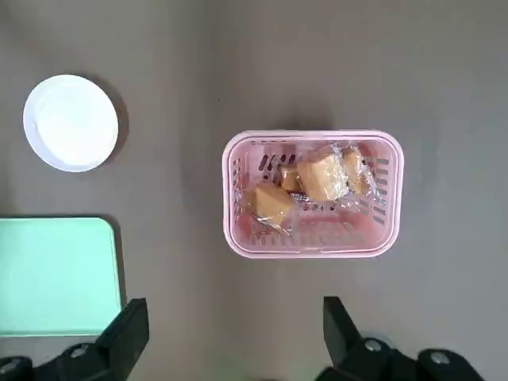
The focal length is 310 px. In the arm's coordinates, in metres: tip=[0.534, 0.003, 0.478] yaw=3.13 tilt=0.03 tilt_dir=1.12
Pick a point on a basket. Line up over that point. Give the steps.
Basket: pixel (309, 237)
Where the gripper would land: (253, 191)
Gap right in the image ~ 0.099 m
Gap up in the image ~ -0.086 m
Image right, in the arm's axes = (cos(yaw), sin(yaw)) = (cos(3.13), sin(3.13)) = (-1.000, 0.012)
Image up, in the arm's axes = (-sin(yaw), cos(yaw)) = (-0.012, -1.000)
Move = gap right * image right + gap up * image up = 0.099 * (-1.000, 0.012) + (-0.086) * (-0.012, -1.000) = (-0.098, 0.087) m
Goal = tip + move = (0.534, 0.003) + (-0.098, 0.087) = (0.436, 0.090) m
Length of the move = sqrt((-0.098)**2 + 0.087**2) = 0.131 m
Lined up to begin with (within 0.02 m)? 0.131 >= 0.02, so no
